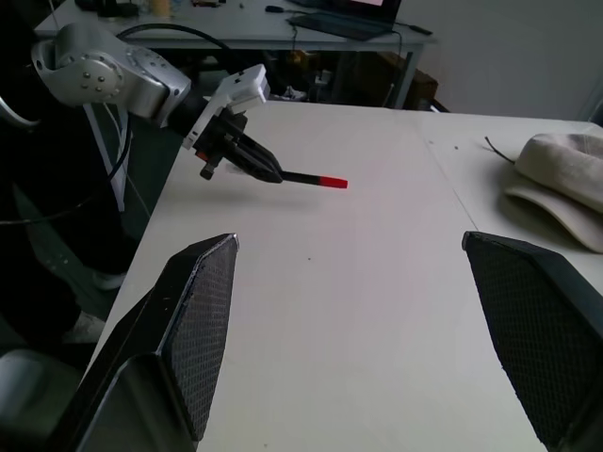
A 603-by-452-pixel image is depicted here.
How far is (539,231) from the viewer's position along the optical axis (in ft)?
1.463

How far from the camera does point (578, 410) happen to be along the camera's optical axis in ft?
0.205

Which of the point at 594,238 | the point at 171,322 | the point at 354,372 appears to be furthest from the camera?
the point at 594,238

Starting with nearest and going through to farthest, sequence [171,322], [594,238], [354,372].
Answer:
[171,322], [354,372], [594,238]

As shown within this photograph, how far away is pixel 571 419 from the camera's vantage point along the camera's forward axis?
64 millimetres

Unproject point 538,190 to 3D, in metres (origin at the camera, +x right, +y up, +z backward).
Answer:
(0.302, 0.044, -0.460)

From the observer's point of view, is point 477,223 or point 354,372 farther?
point 477,223

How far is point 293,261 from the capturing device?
14.54 inches

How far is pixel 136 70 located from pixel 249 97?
104 millimetres

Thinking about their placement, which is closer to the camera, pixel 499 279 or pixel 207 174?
pixel 499 279

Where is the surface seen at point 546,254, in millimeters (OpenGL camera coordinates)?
(51, -6, -75)

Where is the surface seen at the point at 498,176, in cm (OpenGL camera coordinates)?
(29.5, 7.2, -53.9)

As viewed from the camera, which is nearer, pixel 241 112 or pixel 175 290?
pixel 175 290

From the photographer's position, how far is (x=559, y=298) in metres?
0.065

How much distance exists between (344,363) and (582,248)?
12.95 inches

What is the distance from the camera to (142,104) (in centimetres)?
35.0

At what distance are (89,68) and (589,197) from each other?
0.537 m

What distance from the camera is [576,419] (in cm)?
6.3

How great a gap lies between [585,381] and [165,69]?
390mm

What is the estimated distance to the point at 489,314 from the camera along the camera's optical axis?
0.090 meters

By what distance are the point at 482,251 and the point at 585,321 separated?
0.109ft

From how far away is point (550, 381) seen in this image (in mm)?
68
